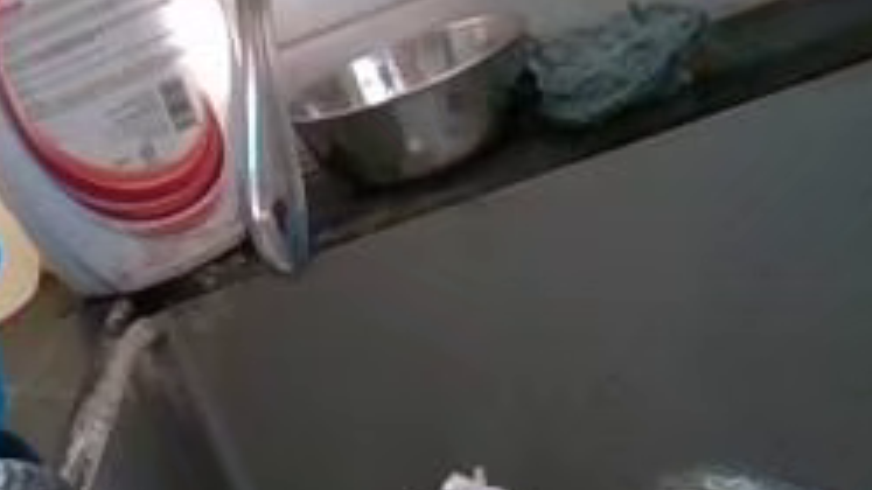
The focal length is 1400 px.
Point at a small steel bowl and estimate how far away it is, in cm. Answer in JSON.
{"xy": [414, 106], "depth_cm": 45.0}
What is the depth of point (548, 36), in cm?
48.4
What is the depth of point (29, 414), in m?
0.42
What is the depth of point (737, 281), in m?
0.47
